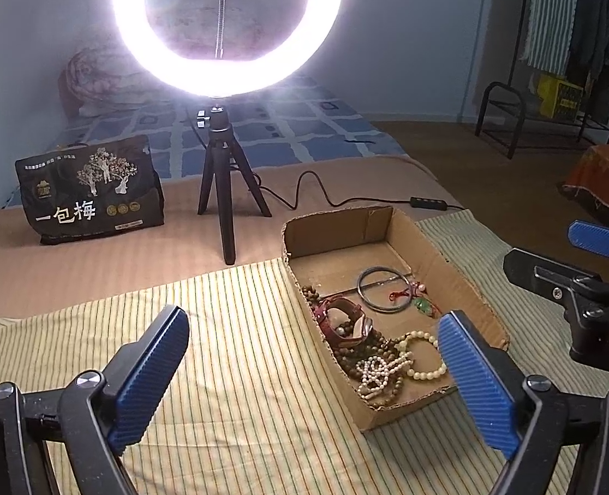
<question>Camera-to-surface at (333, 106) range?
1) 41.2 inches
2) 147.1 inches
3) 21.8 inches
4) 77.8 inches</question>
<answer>1</answer>
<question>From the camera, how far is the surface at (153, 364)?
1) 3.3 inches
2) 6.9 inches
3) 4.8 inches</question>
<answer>1</answer>
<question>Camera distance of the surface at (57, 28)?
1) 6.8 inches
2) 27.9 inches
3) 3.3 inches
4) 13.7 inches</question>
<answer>2</answer>
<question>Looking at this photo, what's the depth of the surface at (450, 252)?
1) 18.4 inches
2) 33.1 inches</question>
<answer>1</answer>
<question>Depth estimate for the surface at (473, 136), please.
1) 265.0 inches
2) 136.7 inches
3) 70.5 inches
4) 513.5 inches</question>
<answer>3</answer>
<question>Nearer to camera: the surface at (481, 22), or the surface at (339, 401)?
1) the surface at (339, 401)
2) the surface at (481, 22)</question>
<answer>1</answer>
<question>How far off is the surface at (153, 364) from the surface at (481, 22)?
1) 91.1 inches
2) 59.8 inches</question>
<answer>1</answer>
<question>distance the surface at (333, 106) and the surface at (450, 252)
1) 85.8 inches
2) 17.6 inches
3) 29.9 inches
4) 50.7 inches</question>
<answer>3</answer>
